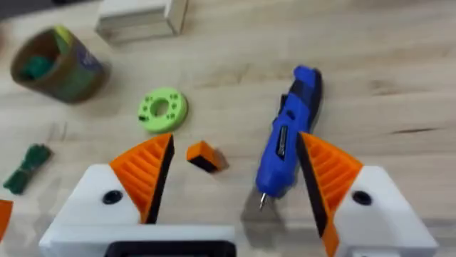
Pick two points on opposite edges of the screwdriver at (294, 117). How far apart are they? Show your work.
Physical size ≈ 19.6 cm
Edges: (269, 196), (311, 69)
Apparent size = √((311 − 269)² + (196 − 69)²) = 134 px
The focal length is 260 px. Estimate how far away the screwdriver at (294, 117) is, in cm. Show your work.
Distance = focal length × physical size ÷ apparent size = 260 × 19.6 ÷ 134 = 38.0 cm
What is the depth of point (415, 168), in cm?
33.2
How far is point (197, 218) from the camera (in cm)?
38.4
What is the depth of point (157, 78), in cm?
51.5
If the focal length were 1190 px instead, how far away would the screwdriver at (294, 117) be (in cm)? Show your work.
Distance = focal length × physical size ÷ apparent size = 1190 × 19.6 ÷ 134 = 174.1 cm
